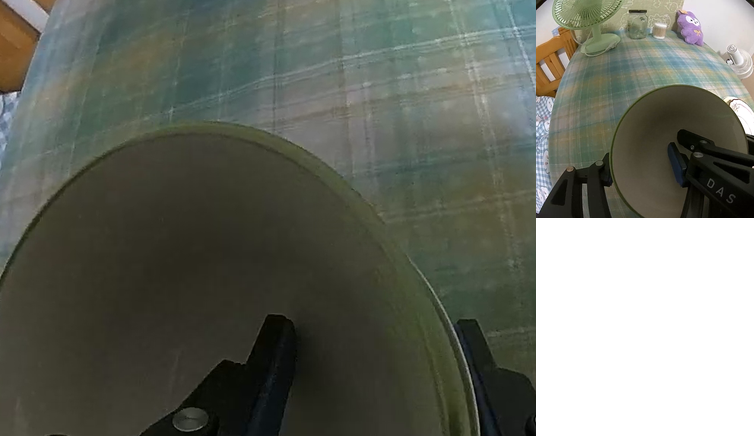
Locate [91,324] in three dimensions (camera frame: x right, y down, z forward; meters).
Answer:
(-0.052, 0.030, 0.127)

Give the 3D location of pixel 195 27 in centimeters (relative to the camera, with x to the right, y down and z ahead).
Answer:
(-4.7, -11.0, 25.9)

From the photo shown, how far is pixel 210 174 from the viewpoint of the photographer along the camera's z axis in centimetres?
10.0

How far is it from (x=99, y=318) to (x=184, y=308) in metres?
0.026

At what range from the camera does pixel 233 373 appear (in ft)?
0.305

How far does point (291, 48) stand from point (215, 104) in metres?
0.046

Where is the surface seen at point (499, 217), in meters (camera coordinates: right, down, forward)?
(0.083, 0.000, 0.155)

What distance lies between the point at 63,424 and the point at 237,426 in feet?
0.243

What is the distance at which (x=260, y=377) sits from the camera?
9.1 cm

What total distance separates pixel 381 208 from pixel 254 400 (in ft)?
0.360

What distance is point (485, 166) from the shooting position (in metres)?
0.163

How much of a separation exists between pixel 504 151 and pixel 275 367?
0.125 m

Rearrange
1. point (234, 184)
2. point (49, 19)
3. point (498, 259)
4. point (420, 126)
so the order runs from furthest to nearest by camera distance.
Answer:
1. point (49, 19)
2. point (420, 126)
3. point (498, 259)
4. point (234, 184)

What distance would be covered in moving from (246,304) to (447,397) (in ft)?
0.238

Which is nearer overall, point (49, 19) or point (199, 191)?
point (199, 191)

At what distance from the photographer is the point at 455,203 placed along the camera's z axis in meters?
0.164

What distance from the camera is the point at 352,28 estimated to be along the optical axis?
0.210 meters

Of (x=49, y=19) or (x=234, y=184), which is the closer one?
(x=234, y=184)

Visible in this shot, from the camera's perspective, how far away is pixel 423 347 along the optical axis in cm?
6.0

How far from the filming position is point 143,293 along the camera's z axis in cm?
12.8

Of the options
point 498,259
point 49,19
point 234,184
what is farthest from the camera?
point 49,19

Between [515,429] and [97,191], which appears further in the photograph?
[97,191]

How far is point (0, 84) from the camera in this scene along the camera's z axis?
32.08 inches
